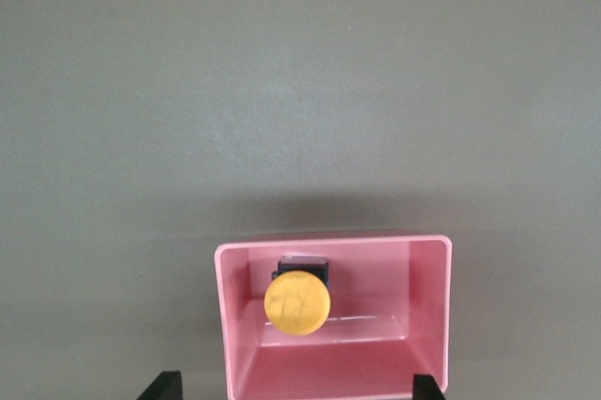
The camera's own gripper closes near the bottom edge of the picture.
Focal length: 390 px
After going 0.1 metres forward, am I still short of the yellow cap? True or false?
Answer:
False
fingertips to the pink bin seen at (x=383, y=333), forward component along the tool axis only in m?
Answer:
0.156 metres
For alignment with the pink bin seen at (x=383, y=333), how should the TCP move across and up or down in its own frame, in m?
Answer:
Right by 0.059 metres and down by 0.034 metres
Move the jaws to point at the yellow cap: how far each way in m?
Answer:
Left by 0.005 metres and up by 0.018 metres
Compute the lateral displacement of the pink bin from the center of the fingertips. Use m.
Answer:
Right by 0.059 metres
